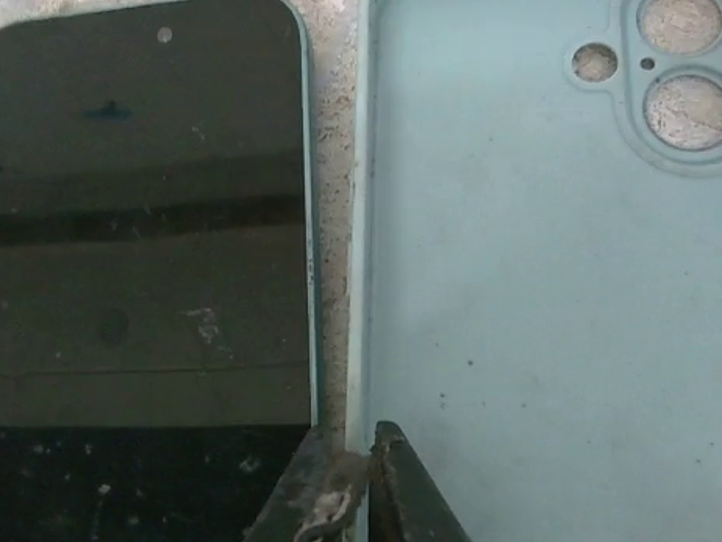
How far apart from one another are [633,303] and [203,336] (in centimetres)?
7.4

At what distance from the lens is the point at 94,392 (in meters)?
0.109

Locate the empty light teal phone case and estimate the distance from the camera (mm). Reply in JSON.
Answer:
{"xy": [588, 264], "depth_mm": 108}

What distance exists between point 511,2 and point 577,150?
0.107ft

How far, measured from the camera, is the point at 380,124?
11.7 cm

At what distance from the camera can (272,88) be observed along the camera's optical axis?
11.0cm

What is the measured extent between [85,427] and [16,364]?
0.060ft

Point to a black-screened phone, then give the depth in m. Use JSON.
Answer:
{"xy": [125, 313], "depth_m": 0.109}

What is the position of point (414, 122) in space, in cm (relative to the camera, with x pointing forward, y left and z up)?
(11.6, -1.0, 2.8)

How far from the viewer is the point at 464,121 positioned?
0.114 meters

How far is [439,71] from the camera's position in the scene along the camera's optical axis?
0.117m

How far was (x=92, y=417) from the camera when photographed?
0.108 metres

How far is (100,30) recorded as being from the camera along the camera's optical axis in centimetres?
11.7

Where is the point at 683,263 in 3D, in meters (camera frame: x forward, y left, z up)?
(0.106, -0.055, 0.001)

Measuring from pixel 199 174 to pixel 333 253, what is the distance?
1.13 inches

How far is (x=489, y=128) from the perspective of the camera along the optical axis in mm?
114
